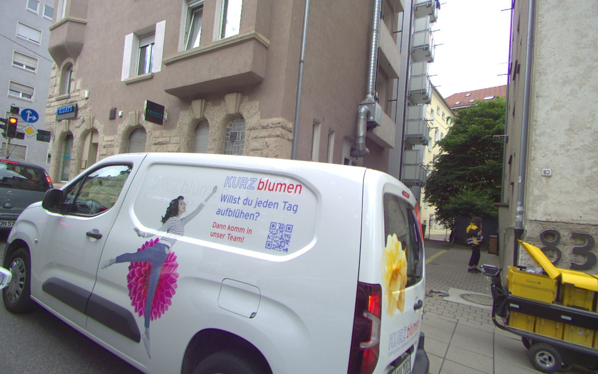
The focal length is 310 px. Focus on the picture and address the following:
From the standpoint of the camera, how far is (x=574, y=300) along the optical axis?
3.64 metres

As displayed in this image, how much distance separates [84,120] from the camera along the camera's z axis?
43.5 ft

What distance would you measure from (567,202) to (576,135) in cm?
99

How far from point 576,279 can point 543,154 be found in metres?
2.08

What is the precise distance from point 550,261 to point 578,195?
1561 millimetres

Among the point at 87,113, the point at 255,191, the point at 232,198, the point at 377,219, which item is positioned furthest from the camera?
the point at 87,113

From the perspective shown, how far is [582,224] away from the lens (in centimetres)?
454

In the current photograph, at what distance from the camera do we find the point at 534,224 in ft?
15.8

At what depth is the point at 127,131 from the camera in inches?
457

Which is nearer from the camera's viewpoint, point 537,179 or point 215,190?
point 215,190

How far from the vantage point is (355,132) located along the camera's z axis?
454 inches

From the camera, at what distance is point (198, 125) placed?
979 centimetres

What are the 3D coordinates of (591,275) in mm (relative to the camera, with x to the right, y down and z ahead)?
(3705, 984, 3908)

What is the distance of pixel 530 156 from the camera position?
5359 millimetres

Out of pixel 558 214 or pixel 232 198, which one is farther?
pixel 558 214

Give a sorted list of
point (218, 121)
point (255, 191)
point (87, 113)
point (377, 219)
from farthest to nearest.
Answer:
point (87, 113)
point (218, 121)
point (255, 191)
point (377, 219)

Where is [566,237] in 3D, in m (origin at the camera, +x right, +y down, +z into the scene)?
(3.97, 0.60, 4.59)

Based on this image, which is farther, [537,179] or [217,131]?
[217,131]

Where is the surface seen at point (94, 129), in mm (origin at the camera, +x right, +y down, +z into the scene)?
(-8712, -2691, 12999)

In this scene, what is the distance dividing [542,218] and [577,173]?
78 cm

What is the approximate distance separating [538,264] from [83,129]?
16.0 m

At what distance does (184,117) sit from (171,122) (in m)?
0.69

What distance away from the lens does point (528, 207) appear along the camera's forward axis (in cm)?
514
